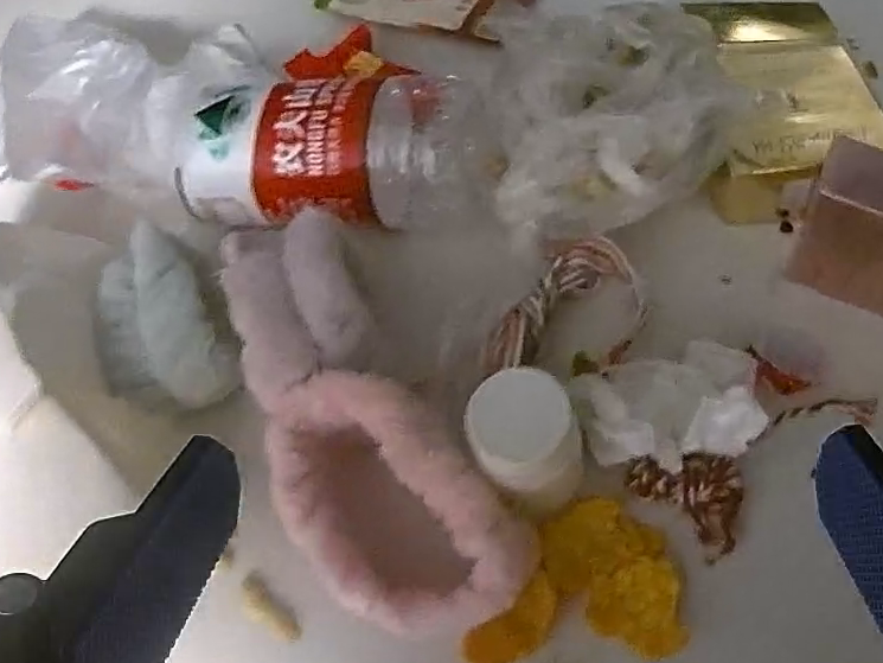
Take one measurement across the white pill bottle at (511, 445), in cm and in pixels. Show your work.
Actual size ≈ 3.0 cm
Edges: (475, 459), (577, 420)
Apparent size = √((577 - 475)² + (459 - 420)²) = 109 px
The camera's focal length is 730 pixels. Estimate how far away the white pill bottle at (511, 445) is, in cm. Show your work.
Depth = focal length × actual size / apparent size = 730 × 3.0 / 109 = 20.1 cm
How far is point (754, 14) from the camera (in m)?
0.319
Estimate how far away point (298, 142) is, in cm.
26.9
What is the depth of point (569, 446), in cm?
20.2
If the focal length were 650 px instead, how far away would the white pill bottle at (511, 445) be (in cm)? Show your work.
Depth = focal length × actual size / apparent size = 650 × 3.0 / 109 = 17.9 cm
